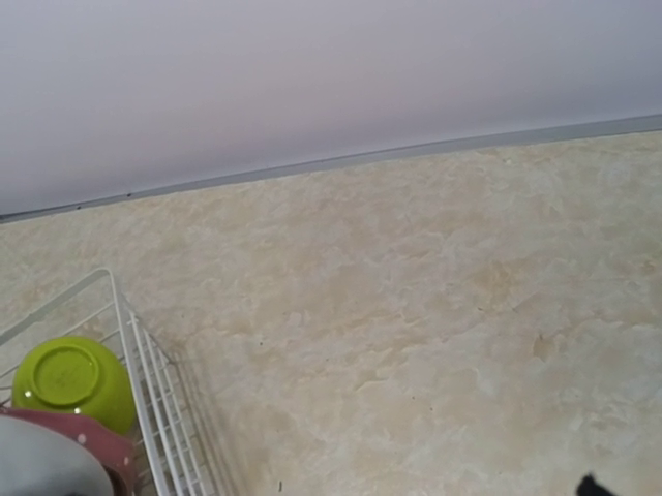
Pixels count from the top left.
Distance of the spot at pixel (243,20) from the lens?
A. 51 centimetres B. 214 centimetres C. 104 centimetres D. 439 centimetres
A.
Distance of the spot at pixel (350,132) from the lens?
A. 61 centimetres B. 276 centimetres C. 166 centimetres D. 101 centimetres
A.
Distance of the spot at pixel (558,259) from the lens?
A. 43 centimetres B. 78 centimetres C. 141 centimetres
A.
Distance of the spot at pixel (524,84) from the lens?
A. 28 centimetres B. 51 centimetres
B.
Distance of the spot at pixel (149,407) from the lens?
A. 23 centimetres B. 11 centimetres C. 48 centimetres
C.
Distance of the spot at pixel (446,213) from the lens?
A. 50 centimetres B. 36 centimetres C. 71 centimetres
A.
